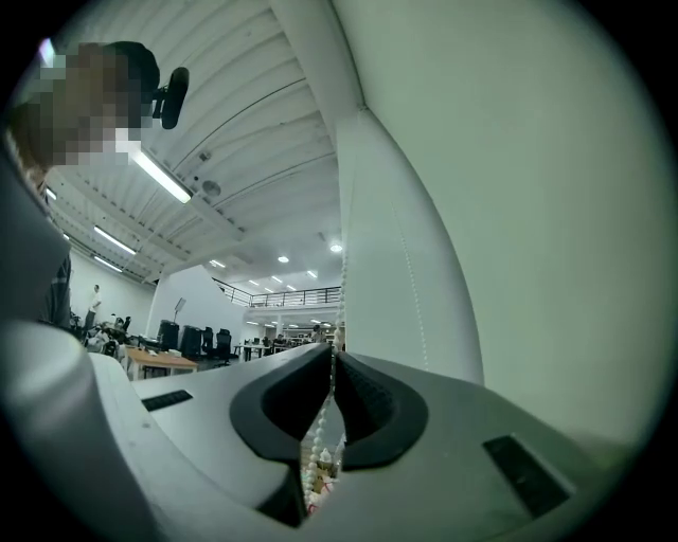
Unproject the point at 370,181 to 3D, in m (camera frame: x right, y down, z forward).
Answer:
(0.098, -0.250, 0.409)

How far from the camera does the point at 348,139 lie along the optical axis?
22.49 inches

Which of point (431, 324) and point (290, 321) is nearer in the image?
point (431, 324)

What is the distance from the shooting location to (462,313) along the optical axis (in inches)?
8.56

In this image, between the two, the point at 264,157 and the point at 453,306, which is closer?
the point at 453,306

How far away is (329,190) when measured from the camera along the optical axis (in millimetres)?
1580

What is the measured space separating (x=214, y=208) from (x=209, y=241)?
92.0cm

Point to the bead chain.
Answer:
(315, 456)

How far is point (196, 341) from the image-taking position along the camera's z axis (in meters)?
3.28

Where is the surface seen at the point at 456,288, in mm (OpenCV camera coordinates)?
(208, 31, 236)

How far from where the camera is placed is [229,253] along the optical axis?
2283 mm

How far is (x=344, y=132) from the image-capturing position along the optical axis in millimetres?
614

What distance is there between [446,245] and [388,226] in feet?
0.41

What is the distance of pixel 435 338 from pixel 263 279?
172.28 inches

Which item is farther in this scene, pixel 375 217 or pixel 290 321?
pixel 290 321

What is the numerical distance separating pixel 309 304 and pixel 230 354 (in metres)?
2.52

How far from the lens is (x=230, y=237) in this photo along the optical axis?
6.867 ft

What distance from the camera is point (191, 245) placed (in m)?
2.37
